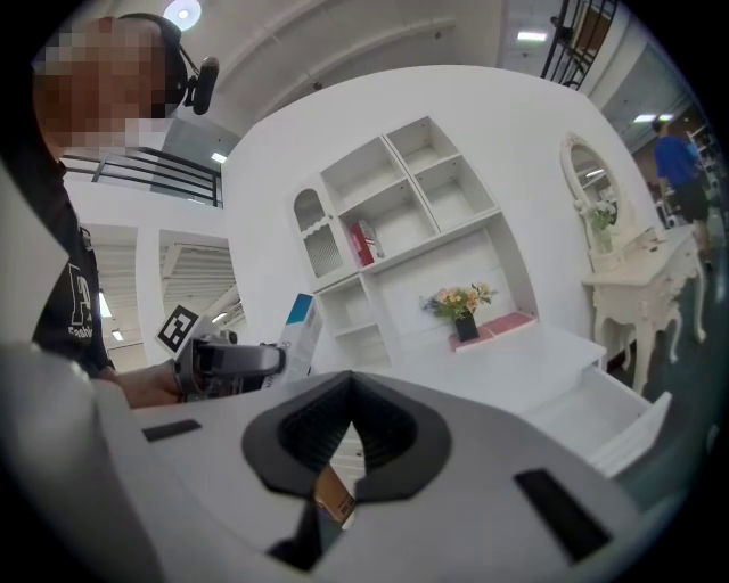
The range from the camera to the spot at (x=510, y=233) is 56.7 centimetres.
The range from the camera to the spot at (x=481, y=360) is 54.5 centimetres.
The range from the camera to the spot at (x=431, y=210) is 67.7 centimetres.
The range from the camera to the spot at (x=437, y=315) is 82.1 centimetres.
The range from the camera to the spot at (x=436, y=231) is 67.8 centimetres.
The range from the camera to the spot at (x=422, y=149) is 86.6 centimetres.
